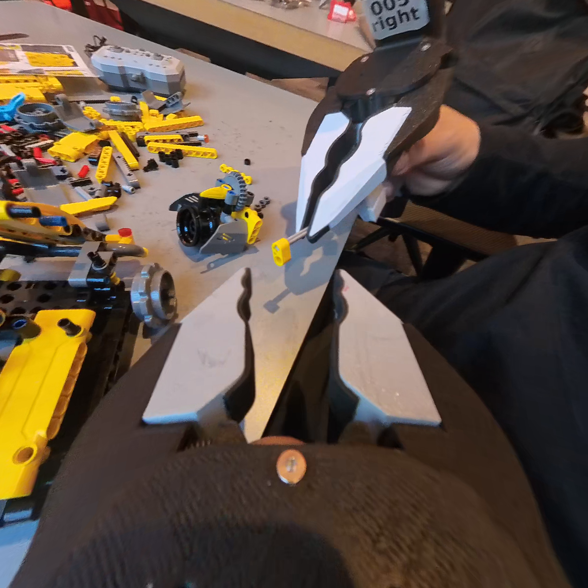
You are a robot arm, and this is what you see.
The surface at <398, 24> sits 16.9 cm from the camera.
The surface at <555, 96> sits 58.8 cm from the camera.
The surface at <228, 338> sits 8.5 cm from the camera.
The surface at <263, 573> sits 3.8 cm from the camera.
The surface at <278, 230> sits 23.4 cm from the camera.
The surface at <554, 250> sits 16.3 cm from the camera.
